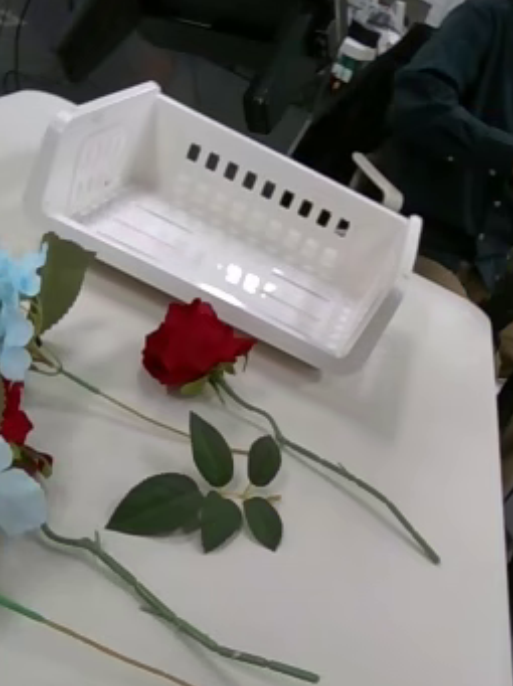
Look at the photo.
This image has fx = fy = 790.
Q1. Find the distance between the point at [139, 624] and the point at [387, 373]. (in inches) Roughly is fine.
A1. Looks like 19 in.

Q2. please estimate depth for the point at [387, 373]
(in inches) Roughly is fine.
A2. 34 in.

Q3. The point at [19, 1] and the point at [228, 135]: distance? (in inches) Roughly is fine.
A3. Best guess: 142 in.

